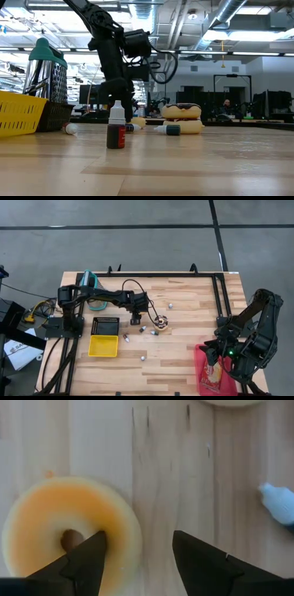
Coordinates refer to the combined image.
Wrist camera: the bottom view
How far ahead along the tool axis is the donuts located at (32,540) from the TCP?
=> 1.2 centimetres
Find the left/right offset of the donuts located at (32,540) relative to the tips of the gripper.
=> left: 7.1 centimetres
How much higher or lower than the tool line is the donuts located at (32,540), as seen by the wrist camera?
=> down: 0.8 centimetres
